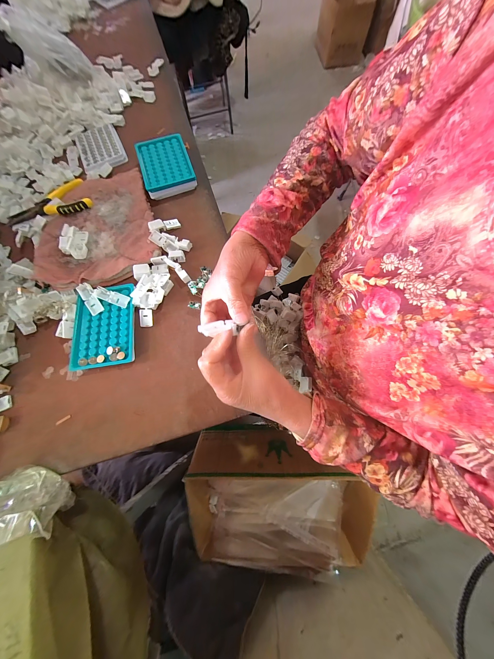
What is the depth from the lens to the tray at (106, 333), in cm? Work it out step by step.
Opposite edges: (111, 287), (110, 366)
Actual size across the line of sight ≈ 12.5 cm
Apparent size = √((111 − 110)² + (366 − 287)²) = 79 px
Focal length ≈ 210 px
Distance from the camera = focal length × actual size ÷ apparent size = 210 × 12.5 ÷ 79 = 33.2 cm
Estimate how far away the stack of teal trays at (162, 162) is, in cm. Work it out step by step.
Opposite edges: (158, 137), (173, 196)
Actual size across the line of sight ≈ 12.1 cm
Apparent size = √((173 − 158)² + (196 − 137)²) = 61 px
Distance from the camera = focal length × actual size ÷ apparent size = 210 × 12.1 ÷ 61 = 41.7 cm
